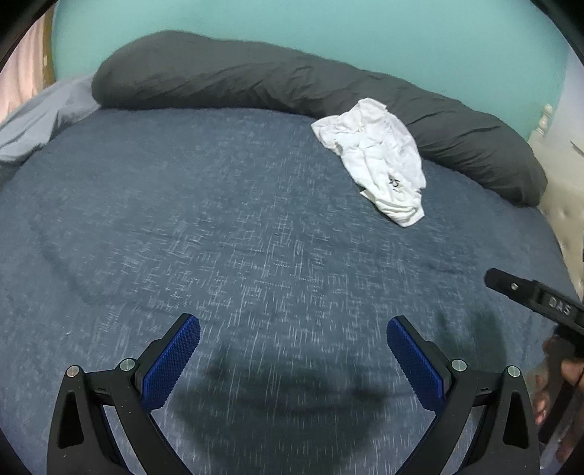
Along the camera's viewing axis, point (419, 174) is 48 cm out.
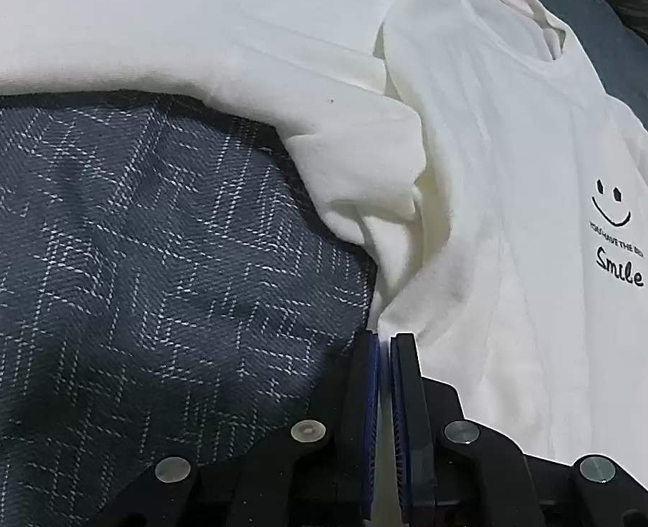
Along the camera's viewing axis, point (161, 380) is 11 cm out.
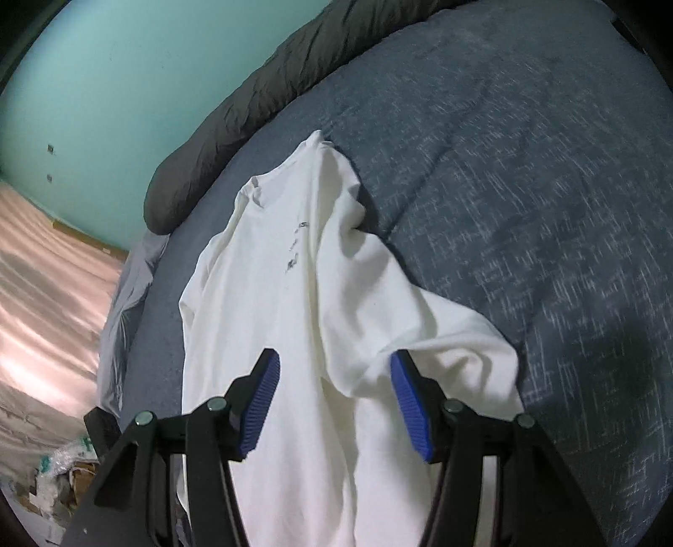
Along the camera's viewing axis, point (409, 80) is 28 cm out.
